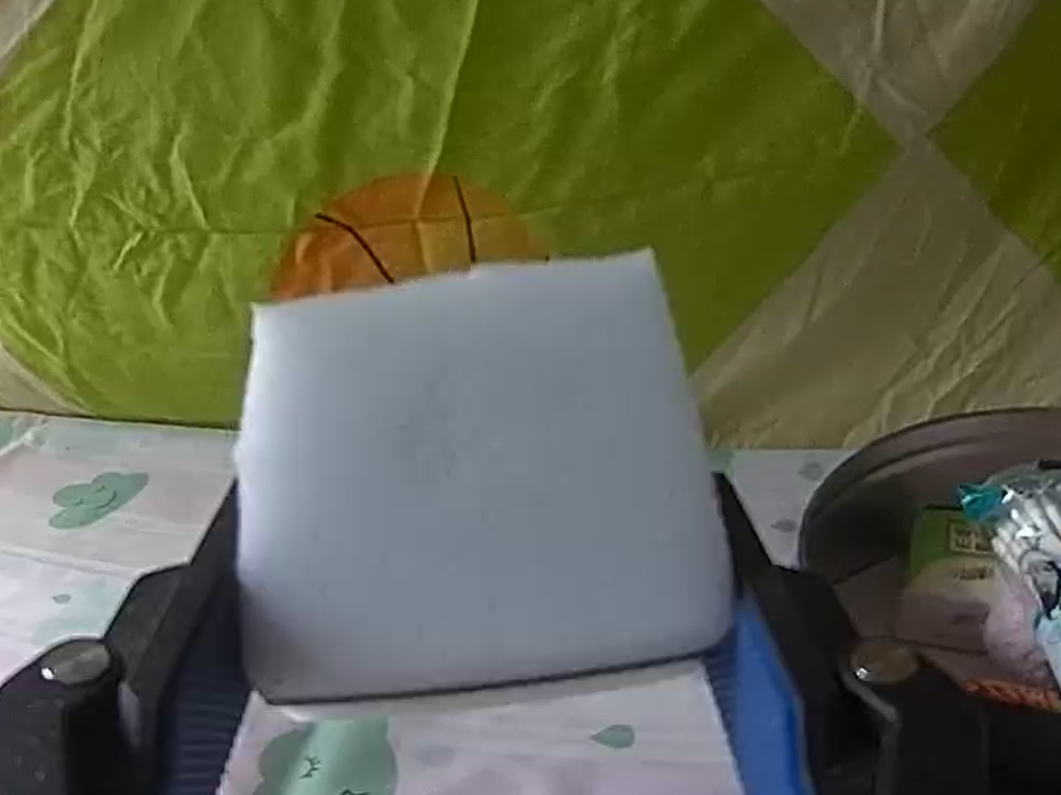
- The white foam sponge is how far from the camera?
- The image puts the white foam sponge at a depth of 10.2 centimetres.
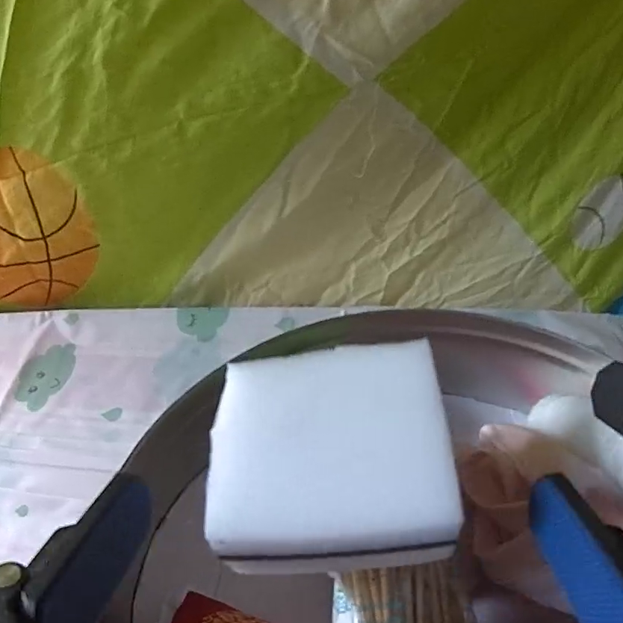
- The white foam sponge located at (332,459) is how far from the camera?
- The image puts the white foam sponge located at (332,459) at a depth of 10.2 centimetres.
